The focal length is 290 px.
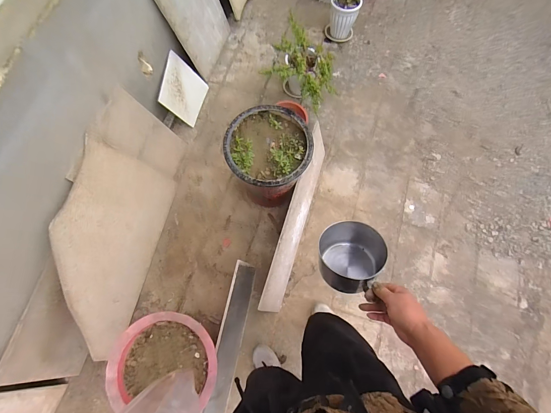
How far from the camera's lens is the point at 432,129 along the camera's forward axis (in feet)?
5.194

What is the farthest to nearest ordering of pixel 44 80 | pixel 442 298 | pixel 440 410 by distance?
1. pixel 442 298
2. pixel 44 80
3. pixel 440 410

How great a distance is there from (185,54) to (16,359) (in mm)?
1444

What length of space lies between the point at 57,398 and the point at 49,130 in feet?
3.320

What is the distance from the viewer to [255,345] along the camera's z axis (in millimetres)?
1234

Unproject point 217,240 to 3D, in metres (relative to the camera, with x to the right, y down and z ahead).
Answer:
(-0.275, 0.160, 1.366)

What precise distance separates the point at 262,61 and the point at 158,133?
2.539 ft

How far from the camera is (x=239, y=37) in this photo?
1.774 metres

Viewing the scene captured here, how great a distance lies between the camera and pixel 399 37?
1768 millimetres

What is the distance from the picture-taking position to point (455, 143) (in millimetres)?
1514

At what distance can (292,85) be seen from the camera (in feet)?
5.238

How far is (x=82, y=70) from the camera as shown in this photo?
100.4 centimetres

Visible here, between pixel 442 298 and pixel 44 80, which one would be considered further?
pixel 442 298

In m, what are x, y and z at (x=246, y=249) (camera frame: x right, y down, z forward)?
(-0.135, 0.201, 1.355)

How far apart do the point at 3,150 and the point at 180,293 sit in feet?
2.615

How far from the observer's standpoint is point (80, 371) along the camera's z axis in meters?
1.169

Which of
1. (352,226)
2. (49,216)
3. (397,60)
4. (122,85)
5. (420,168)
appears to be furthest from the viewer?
(397,60)

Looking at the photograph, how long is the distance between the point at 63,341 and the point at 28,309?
20.9cm

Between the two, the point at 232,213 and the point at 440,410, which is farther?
the point at 232,213

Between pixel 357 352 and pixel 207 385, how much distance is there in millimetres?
608

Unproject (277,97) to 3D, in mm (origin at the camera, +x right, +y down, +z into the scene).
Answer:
(7, -605, 1624)

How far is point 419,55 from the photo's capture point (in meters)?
1.734

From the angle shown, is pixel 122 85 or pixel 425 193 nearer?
pixel 122 85
